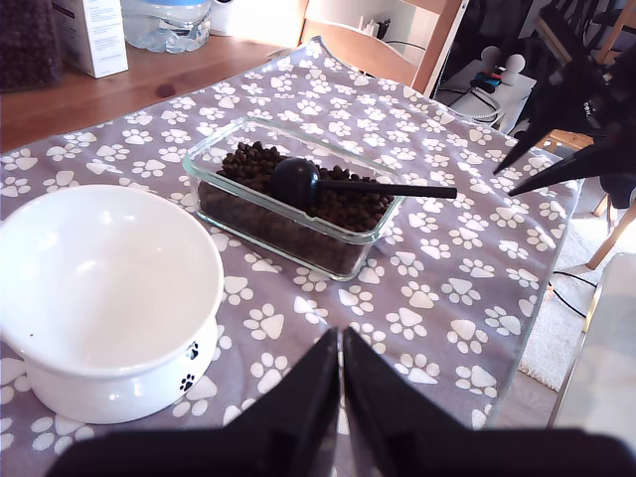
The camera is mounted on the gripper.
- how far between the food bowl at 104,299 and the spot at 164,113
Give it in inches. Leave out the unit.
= 13.3
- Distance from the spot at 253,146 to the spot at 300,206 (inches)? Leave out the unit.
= 4.2
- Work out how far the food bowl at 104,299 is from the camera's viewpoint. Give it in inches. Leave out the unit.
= 11.3
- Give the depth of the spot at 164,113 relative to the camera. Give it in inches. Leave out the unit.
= 21.9
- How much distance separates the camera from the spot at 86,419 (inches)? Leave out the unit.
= 10.5
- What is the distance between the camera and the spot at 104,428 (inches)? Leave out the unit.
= 10.6
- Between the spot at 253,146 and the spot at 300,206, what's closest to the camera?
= spot at 300,206
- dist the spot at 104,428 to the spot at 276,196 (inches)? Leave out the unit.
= 8.6
